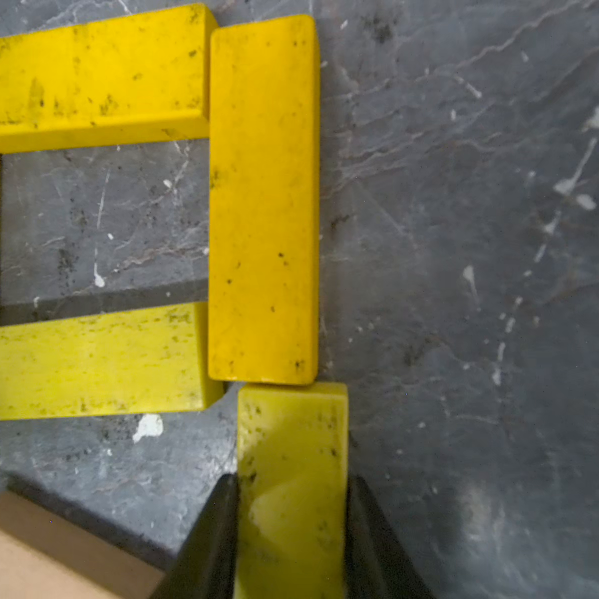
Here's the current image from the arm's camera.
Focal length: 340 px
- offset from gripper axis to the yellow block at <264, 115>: left by 9 mm, up by 89 mm
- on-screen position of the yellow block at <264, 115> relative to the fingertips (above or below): above
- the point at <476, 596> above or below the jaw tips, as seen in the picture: below
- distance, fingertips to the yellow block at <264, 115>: 96 mm
